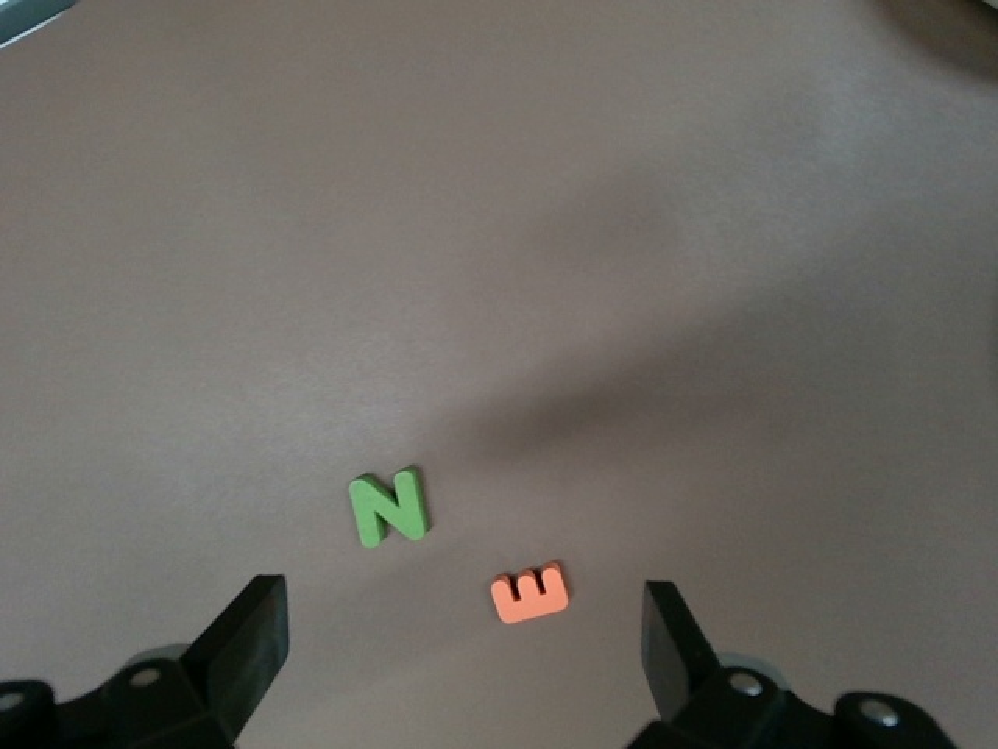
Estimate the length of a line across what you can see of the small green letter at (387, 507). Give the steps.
Actual span ≈ 3.1 cm
Opposite edges: (356, 515), (423, 500)
Span in the image = √((423 − 356)² + (515 − 500)²) = 69 px
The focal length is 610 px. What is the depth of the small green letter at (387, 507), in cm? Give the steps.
Distance from the camera = focal length × actual span ÷ span in the image = 610 × 3.1 ÷ 69 = 27.4 cm
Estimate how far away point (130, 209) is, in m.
0.265
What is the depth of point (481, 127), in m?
0.255
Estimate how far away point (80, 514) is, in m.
0.281
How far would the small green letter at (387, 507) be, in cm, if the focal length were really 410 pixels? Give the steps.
Distance from the camera = focal length × actual span ÷ span in the image = 410 × 3.1 ÷ 69 = 18.4 cm
